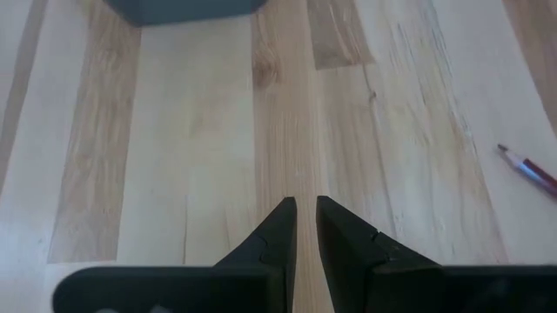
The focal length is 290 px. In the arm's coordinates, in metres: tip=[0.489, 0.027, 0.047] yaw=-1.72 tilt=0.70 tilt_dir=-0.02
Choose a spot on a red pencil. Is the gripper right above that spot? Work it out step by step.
Red pencil: at (520, 163)
Where the gripper would land: (306, 222)
Gap right in the picture ≈ 0.123 m
Gap up in the picture ≈ 0.031 m
Picture right, in the arm's axes = (cos(yaw), sin(yaw)) = (cos(-1.72), sin(-1.72)) = (-0.149, -0.989)
Picture up, in the arm's axes = (-sin(yaw), cos(yaw)) = (0.989, -0.149)
Move = gap right × picture right + gap up × picture up = 0.123 × (-0.149, -0.989) + 0.031 × (0.989, -0.149) = (0.012, -0.126) m
New position = tip + move = (0.489, 0.027) + (0.012, -0.126) = (0.501, -0.099) m
Distance to move = √(0.012² + (-0.126)²) = 0.127 m
Lined up (within 0.02 m)? 0.127 ≥ 0.02, so no
